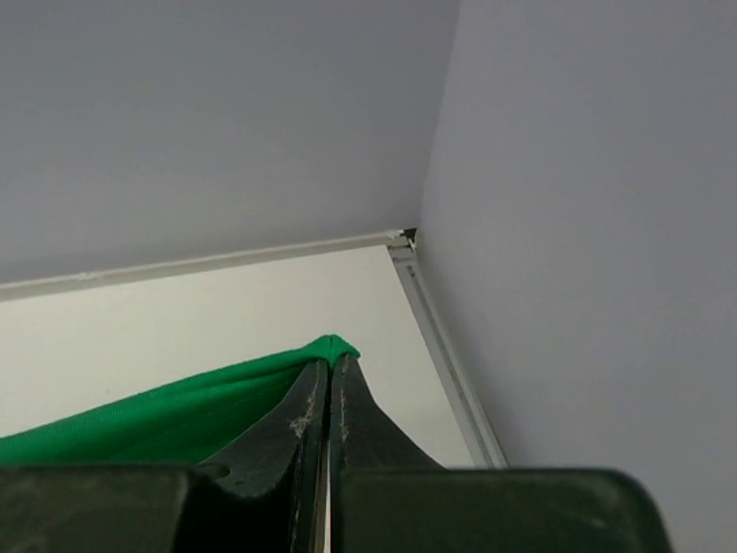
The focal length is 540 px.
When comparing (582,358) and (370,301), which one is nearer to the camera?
(582,358)

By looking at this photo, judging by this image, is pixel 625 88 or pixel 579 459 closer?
pixel 625 88

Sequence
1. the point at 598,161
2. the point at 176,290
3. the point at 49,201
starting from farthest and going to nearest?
the point at 176,290
the point at 49,201
the point at 598,161

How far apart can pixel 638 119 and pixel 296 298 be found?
54.3 centimetres

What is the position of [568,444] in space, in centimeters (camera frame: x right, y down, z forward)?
(22.6, 19.0, 60.7)

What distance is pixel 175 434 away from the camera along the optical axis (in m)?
0.171

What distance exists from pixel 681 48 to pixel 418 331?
516 millimetres

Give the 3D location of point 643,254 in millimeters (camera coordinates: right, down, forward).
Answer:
(232, -18, 461)

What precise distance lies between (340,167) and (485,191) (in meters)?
0.235

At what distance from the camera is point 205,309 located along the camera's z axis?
31.99 inches

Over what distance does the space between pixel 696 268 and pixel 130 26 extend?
2.003 feet

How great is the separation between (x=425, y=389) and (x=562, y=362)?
218 millimetres

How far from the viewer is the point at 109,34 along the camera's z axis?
1.966 ft

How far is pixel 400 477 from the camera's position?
3.3 cm

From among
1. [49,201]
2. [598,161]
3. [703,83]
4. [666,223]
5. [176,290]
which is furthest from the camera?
[176,290]

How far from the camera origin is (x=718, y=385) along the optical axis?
0.408m

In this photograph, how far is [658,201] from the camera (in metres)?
0.437

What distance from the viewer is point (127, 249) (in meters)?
0.832

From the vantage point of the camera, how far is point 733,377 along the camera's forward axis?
394 millimetres

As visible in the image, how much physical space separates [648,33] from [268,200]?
0.561 m

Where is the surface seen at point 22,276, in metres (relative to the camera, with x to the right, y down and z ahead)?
(-0.536, 0.000, 0.813)

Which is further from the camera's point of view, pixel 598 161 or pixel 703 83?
pixel 598 161

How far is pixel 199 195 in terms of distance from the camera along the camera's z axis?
31.34 inches
